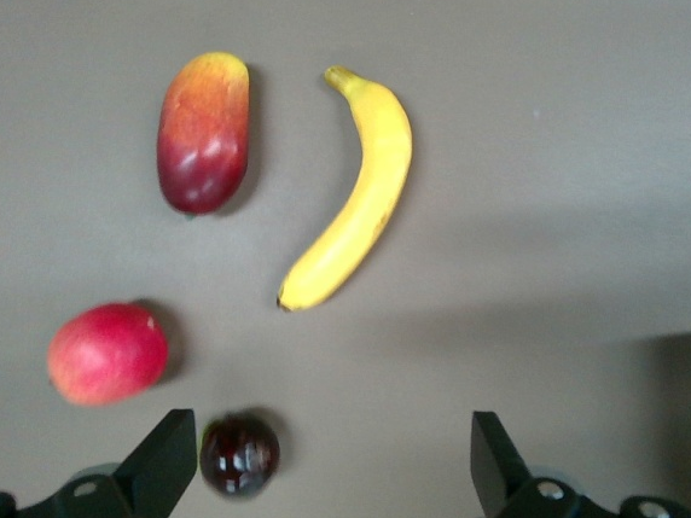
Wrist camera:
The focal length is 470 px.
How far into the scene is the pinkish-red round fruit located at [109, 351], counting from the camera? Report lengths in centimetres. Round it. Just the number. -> 34
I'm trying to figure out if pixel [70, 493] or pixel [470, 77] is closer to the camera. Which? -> pixel [70, 493]
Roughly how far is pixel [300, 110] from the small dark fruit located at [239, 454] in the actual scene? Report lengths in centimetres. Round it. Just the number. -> 27
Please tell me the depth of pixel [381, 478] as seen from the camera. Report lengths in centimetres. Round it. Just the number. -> 39
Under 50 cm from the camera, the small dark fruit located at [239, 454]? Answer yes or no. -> yes
